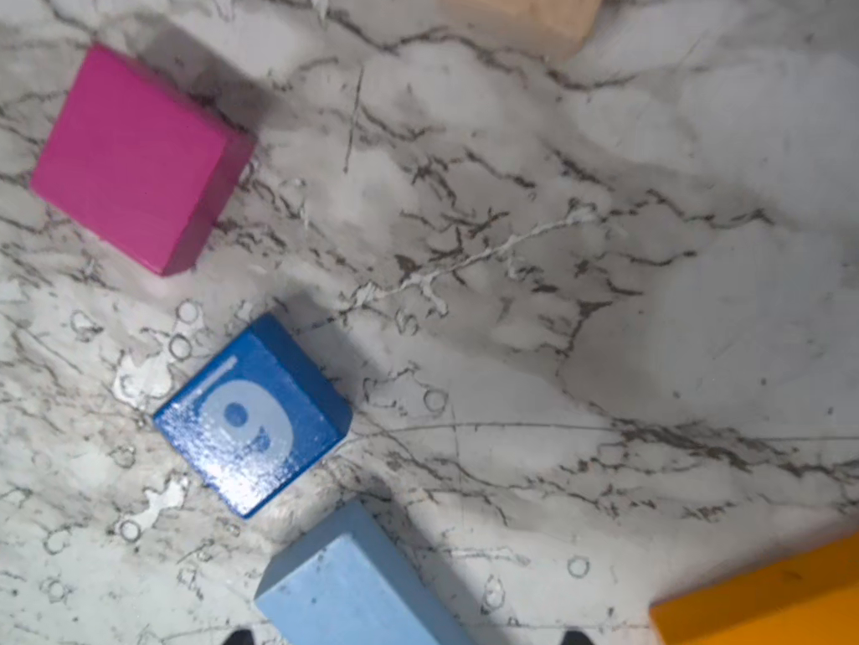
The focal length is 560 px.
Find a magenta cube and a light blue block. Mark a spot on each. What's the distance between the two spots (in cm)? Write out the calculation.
Magenta cube: pixel (141, 163), depth ≈ 10.6 cm
Light blue block: pixel (342, 596), depth ≈ 12.6 cm
Difference across the image ≈ 9.2 cm
Depth difference = 12.6 − 10.6 = 2.0 cm
Distance = √(difference across the image² + depth difference²) = √(9.2² + 2.0²) = 9.4 cm
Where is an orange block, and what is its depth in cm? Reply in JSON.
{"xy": [816, 631], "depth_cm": 12.6}
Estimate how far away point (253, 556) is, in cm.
14.2
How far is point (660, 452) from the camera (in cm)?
13.2
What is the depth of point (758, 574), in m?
0.14
